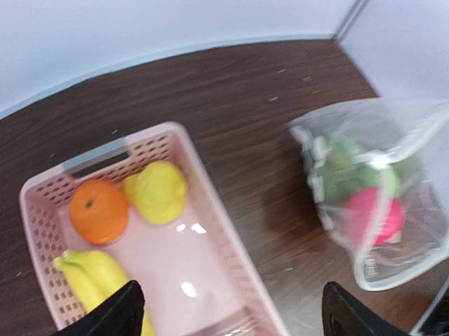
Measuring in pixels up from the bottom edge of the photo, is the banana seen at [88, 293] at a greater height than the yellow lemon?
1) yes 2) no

2

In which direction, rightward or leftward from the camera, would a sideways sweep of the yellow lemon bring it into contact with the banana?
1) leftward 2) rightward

1

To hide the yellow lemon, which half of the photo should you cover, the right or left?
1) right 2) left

2

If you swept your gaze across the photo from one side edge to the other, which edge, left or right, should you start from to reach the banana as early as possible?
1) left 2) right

1

